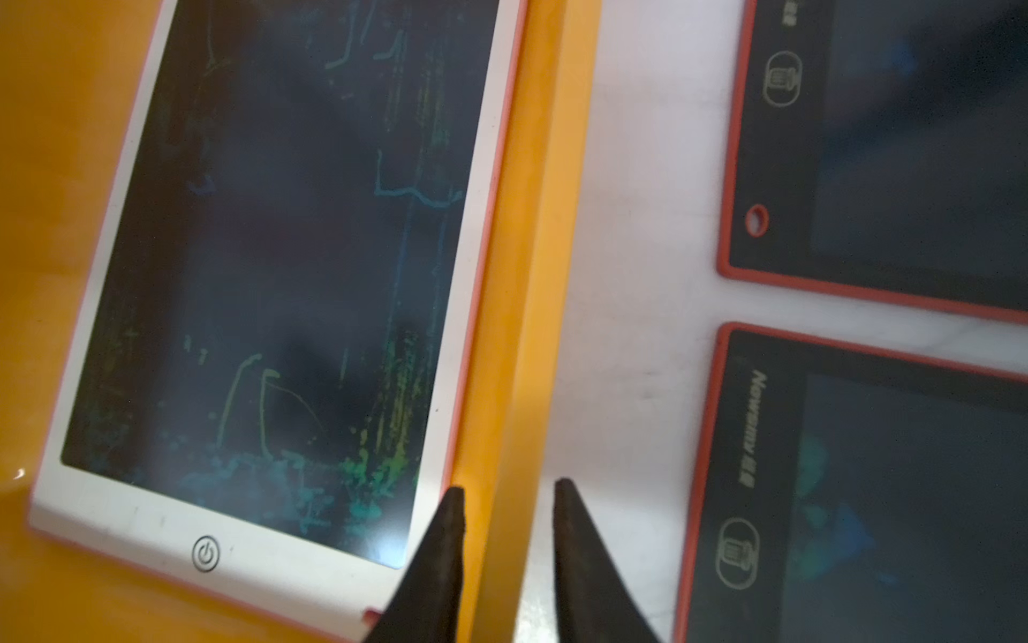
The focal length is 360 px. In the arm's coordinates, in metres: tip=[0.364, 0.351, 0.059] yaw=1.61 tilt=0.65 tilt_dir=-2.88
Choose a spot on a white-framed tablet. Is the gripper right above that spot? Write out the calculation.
White-framed tablet: pixel (248, 454)
Going straight down, the gripper lands at: (504, 513)
Offset right in the picture ≈ -0.107 m
Offset up in the picture ≈ 0.005 m
Picture right, in the arm's axes = (cos(yaw), sin(yaw)) = (cos(1.61), sin(1.61)) = (-0.039, 0.999)
Picture up, in the arm's axes = (-sin(yaw), cos(yaw)) = (-0.999, -0.039)
Move = offset right × picture right + offset up × picture up = -0.107 × (-0.039, 0.999) + 0.005 × (-0.999, -0.039) = (-0.001, -0.107) m
New position = tip + move = (0.364, 0.351) + (-0.001, -0.107) = (0.363, 0.244) m
Length of the move = √((-0.001)² + (-0.107)²) = 0.107 m
Lined up (within 0.02 m)? 0.107 ≥ 0.02, so no
